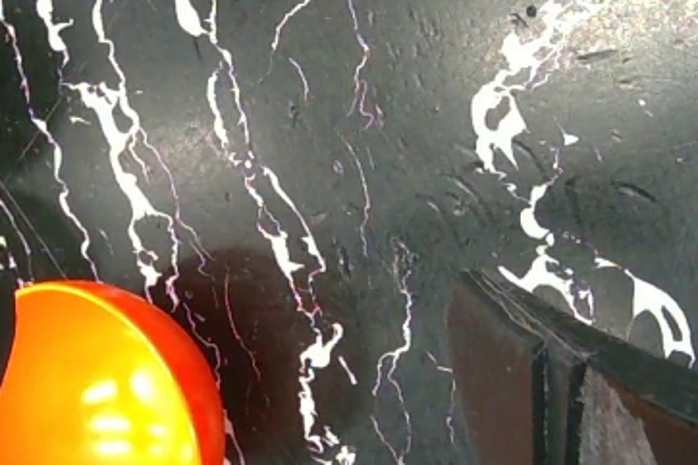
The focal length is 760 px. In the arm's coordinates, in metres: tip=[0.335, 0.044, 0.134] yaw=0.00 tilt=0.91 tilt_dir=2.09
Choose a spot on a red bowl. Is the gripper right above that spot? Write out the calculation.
Red bowl: at (107, 431)
Where the gripper would land: (433, 208)
Error right in the image: about -0.129 m
Error up in the image: about -0.100 m
Image right, in the arm's axes = (cos(yaw), sin(yaw)) = (cos(0.00), sin(0.00)) = (1.000, 0.000)
Image up, in the arm's axes = (-sin(yaw), cos(yaw)) = (0.000, 1.000)
Move = error right * image right + error up * image up = -0.129 * (1.000, 0.000) + (-0.100) * (0.000, 1.000) = (-0.129, -0.100) m
Goal = tip + move = (0.335, 0.044) + (-0.129, -0.100) = (0.206, -0.056) m
Distance to move = sqrt((-0.129)^2 + (-0.100)^2) = 0.163 m
Lined up (within 0.02 m)? 0.163 >= 0.02, so no
